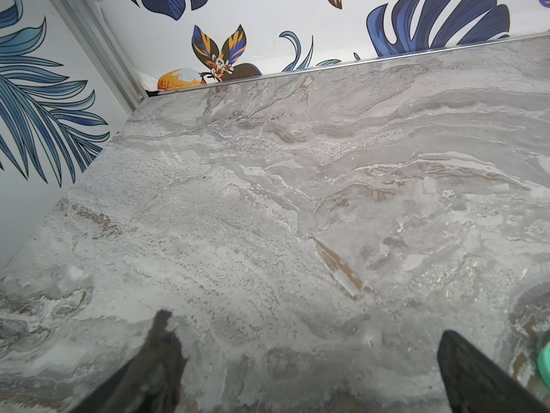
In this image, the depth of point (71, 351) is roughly 19.5 cm.
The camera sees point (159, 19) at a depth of 42.0 cm.
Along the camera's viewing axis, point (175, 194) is 27.3 cm out.
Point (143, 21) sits 42.6 cm from the camera.
